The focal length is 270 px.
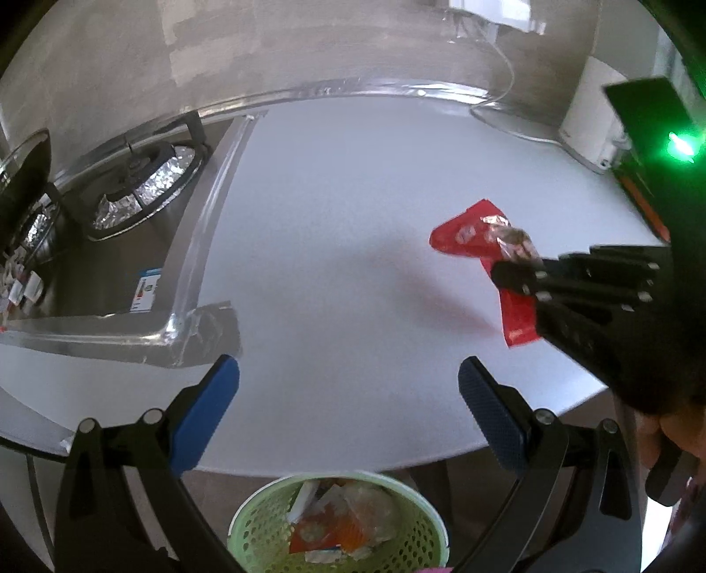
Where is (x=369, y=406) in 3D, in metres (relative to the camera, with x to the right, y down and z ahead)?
(0.013, 0.075, 0.161)

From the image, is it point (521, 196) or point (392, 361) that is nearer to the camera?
point (392, 361)

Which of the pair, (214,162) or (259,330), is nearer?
(259,330)

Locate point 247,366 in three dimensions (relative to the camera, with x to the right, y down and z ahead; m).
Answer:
(-0.070, 0.055, 0.174)

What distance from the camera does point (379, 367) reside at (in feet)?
0.573

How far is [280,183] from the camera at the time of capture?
0.920 ft

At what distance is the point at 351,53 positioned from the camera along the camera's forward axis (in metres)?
0.374

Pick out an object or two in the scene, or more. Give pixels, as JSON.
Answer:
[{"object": "green basket", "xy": [265, 529]}]

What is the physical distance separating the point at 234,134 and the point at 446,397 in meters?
0.435

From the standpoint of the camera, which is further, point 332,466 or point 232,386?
point 332,466

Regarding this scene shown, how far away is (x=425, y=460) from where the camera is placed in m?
0.141

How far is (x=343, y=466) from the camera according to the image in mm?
140

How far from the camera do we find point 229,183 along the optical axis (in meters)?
0.286

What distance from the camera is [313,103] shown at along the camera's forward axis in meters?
0.422

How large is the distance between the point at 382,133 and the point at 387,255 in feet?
0.767

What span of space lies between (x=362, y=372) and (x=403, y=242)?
4.67 inches

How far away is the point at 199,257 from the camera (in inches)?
8.85

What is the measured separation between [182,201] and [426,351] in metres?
0.298
